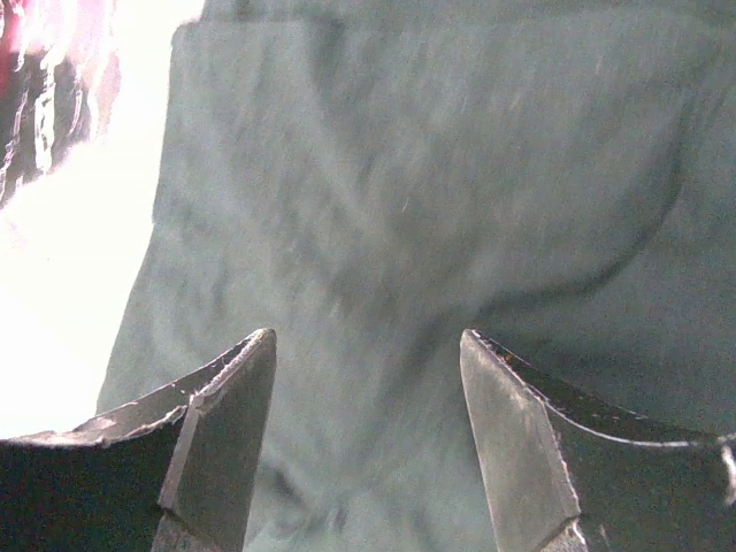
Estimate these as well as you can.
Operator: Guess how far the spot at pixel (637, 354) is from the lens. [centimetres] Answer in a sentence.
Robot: Measured from the camera, the spot at pixel (637, 354) is 13.0 cm away.
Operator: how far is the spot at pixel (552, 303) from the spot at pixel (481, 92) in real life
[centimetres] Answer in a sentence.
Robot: From the spot at pixel (481, 92) to the spot at pixel (552, 303) it is 7.1 cm.
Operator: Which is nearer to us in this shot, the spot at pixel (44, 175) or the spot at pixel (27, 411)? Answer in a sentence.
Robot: Of the spot at pixel (44, 175) and the spot at pixel (27, 411), nearest the camera position is the spot at pixel (44, 175).
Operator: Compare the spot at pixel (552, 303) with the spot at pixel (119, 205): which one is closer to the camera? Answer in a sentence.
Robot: Of the spot at pixel (552, 303) and the spot at pixel (119, 205), nearest the camera position is the spot at pixel (552, 303).
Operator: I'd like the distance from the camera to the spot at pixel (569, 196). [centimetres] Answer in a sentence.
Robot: The spot at pixel (569, 196) has a depth from the camera of 13.4 cm.
